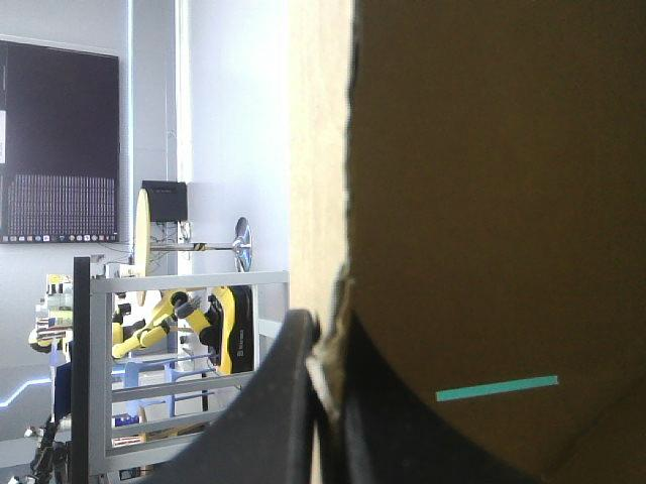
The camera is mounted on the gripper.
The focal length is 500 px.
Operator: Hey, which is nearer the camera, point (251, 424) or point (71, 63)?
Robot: point (251, 424)
